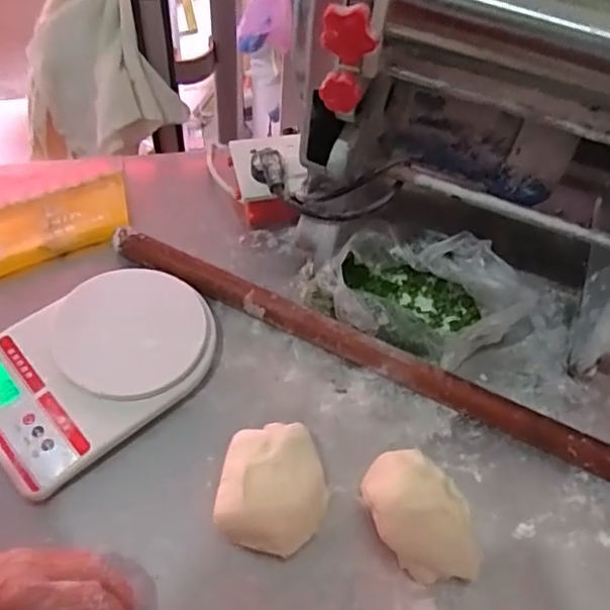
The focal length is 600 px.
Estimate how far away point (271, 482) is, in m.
0.476
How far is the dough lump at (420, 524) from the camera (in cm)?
48.9
